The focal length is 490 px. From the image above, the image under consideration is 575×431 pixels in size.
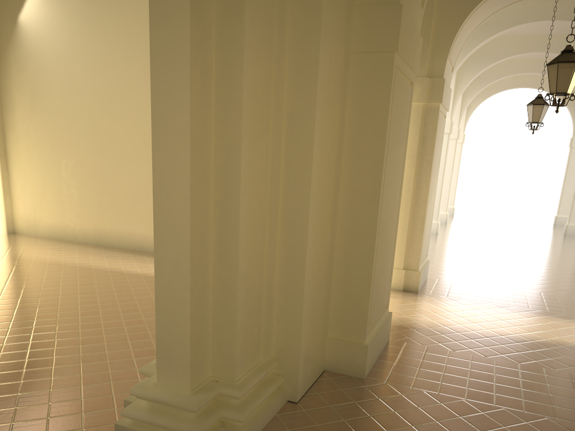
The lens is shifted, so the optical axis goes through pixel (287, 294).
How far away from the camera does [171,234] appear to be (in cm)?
396

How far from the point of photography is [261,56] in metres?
4.01

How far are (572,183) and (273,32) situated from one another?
75.8 feet

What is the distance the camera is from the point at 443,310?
28.8 feet

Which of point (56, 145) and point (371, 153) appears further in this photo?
point (56, 145)

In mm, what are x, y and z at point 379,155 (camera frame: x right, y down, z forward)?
(985, -1481, 5246)

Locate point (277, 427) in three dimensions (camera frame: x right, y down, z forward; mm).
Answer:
(-100, 1279, 4711)

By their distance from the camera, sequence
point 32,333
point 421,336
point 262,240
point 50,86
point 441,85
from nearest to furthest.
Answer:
point 262,240
point 32,333
point 421,336
point 441,85
point 50,86

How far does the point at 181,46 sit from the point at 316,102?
132 centimetres

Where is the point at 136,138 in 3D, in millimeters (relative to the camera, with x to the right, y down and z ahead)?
(-3565, -3668, 11628)

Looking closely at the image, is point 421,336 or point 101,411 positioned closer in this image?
point 101,411

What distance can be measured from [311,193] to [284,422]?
223cm

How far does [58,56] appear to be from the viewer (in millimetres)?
11938

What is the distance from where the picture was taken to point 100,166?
12.2m

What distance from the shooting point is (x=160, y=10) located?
355cm

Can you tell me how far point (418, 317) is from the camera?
827 centimetres

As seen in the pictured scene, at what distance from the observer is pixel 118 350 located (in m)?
6.29

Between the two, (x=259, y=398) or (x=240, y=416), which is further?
(x=259, y=398)

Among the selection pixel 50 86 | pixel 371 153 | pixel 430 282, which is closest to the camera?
pixel 371 153

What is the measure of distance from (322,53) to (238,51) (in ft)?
3.07

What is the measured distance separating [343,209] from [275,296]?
1.34 m

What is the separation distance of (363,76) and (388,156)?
867mm

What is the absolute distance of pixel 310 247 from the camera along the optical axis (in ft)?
15.9
